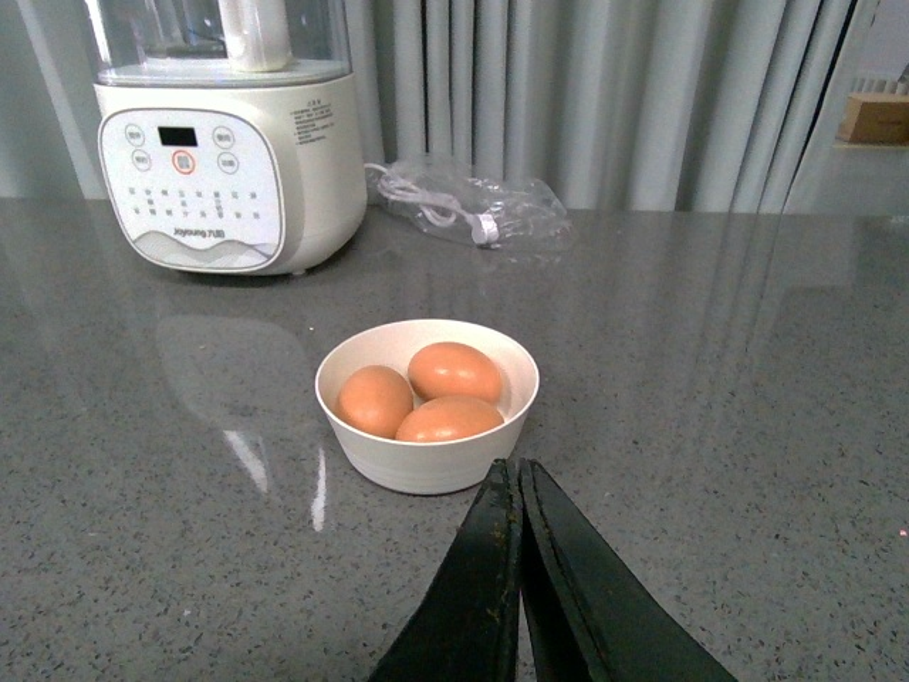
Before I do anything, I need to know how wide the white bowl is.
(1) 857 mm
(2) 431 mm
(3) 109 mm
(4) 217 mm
(3) 109 mm
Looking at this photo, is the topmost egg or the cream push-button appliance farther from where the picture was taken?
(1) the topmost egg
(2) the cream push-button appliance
(2) the cream push-button appliance
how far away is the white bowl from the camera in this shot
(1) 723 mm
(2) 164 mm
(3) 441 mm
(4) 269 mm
(4) 269 mm
